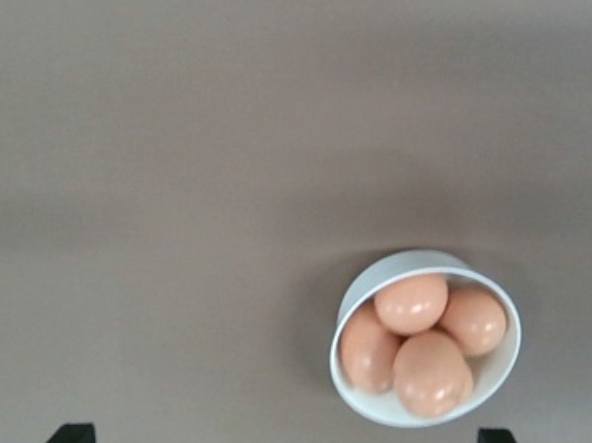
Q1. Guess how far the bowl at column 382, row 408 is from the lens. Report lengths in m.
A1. 0.408 meters.

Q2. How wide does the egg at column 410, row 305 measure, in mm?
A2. 31 millimeters.

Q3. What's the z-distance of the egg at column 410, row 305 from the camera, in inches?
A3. 14.7 inches.

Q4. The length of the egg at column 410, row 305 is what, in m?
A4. 0.044 meters.

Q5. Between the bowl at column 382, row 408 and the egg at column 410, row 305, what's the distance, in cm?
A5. 8.0 centimeters.

